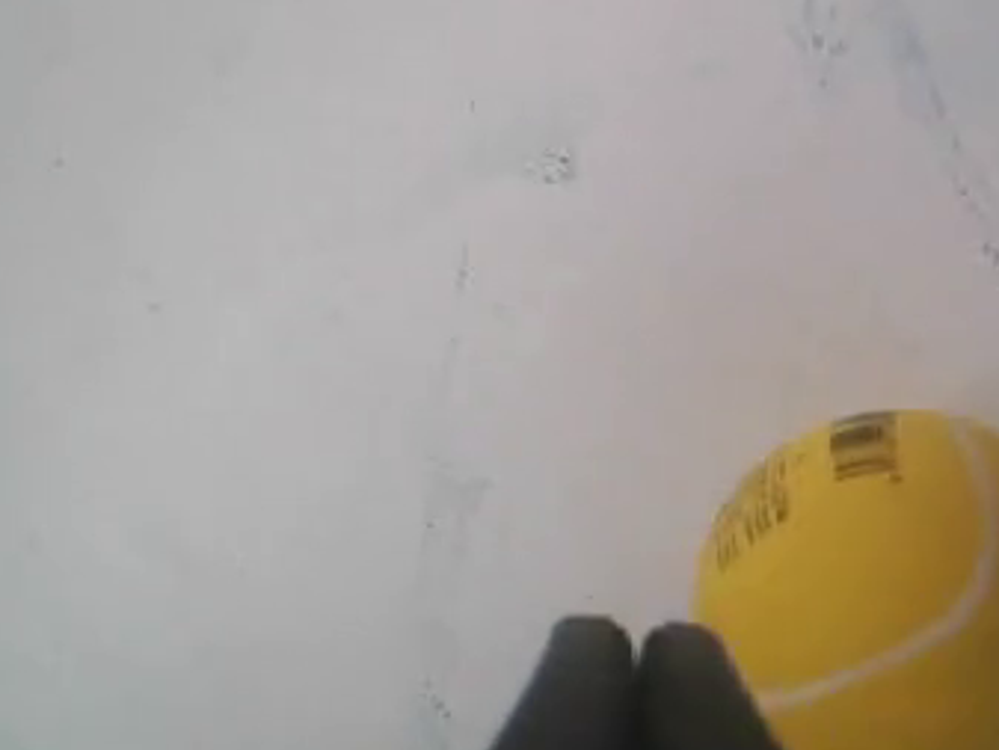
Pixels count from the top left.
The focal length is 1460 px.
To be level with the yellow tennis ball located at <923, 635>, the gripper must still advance 0.037 metres.
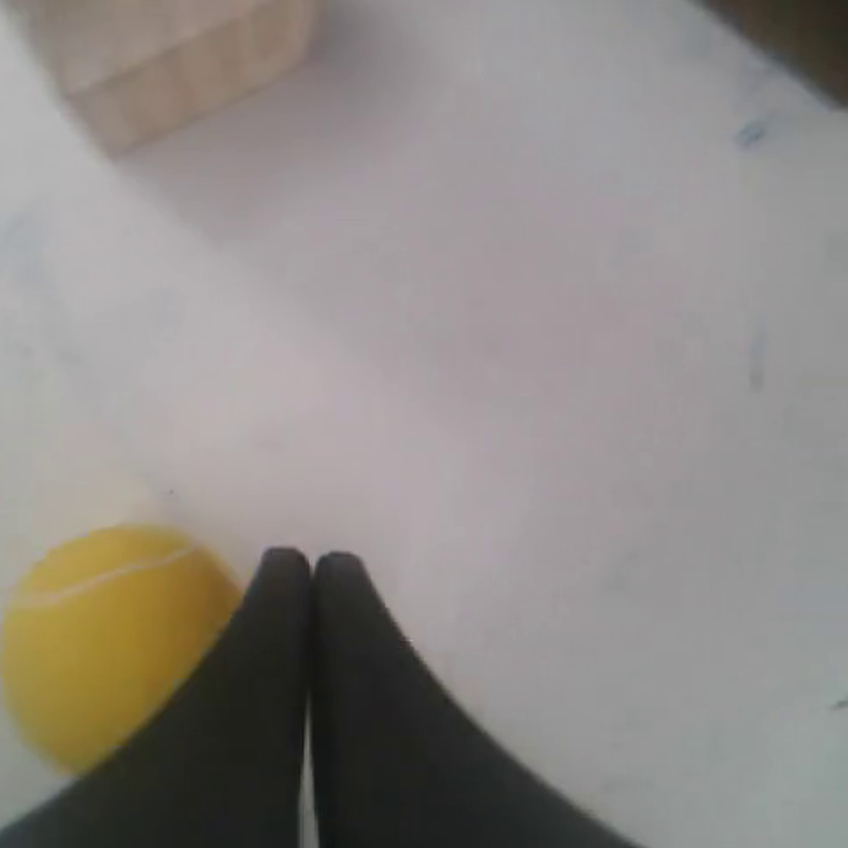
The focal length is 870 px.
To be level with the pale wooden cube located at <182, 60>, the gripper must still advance 0.088 metres.
